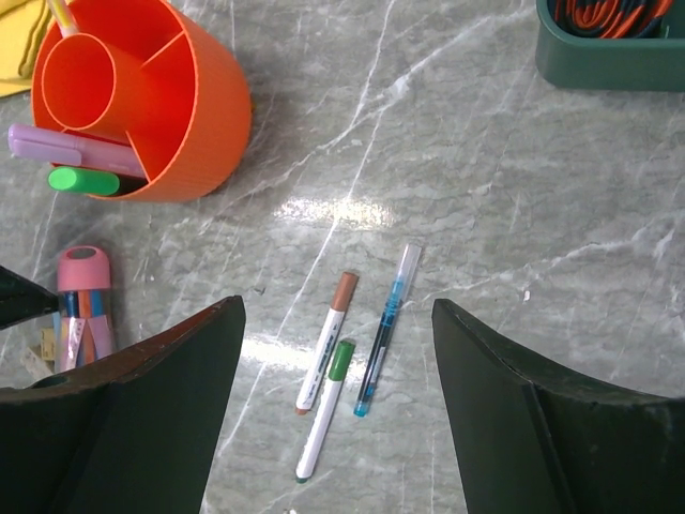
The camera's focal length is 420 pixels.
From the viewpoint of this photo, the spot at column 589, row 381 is 0.076 metres away.
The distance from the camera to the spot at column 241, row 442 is 0.369 metres.
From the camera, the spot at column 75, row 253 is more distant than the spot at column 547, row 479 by 0.331 metres.
